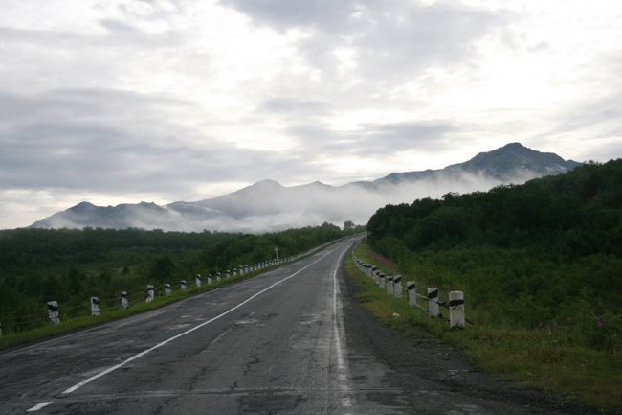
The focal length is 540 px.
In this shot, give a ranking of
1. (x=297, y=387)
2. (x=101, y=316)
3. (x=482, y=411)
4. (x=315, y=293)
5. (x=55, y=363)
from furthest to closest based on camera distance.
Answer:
(x=315, y=293), (x=101, y=316), (x=55, y=363), (x=297, y=387), (x=482, y=411)

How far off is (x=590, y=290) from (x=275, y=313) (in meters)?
20.3

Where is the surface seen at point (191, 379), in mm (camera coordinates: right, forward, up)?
(-1807, 8164, -2598)

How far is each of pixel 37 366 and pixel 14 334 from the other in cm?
834

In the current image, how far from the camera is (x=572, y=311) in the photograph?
22312 mm

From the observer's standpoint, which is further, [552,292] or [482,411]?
[552,292]

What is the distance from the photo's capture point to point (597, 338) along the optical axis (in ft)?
30.7

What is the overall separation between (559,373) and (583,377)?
380 millimetres

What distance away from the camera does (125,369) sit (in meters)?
9.21

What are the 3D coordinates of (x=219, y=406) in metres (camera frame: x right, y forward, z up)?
(-1.10, 6.46, -2.39)

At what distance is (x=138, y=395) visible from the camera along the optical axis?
284 inches

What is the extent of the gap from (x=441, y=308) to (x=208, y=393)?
11345mm

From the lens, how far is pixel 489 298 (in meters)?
25.9

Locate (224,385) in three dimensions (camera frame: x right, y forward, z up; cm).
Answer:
(-123, 763, -252)

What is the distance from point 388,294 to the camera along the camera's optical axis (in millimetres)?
22344

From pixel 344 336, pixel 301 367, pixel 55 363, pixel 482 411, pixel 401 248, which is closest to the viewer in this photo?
pixel 482 411

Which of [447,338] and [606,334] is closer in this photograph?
[606,334]

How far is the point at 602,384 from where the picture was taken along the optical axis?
6617 millimetres

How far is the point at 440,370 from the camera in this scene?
8320 mm

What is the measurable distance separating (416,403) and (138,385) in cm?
405

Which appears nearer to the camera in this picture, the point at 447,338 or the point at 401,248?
the point at 447,338

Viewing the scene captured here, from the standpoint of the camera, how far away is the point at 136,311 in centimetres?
2281

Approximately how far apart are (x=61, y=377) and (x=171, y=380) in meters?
2.16
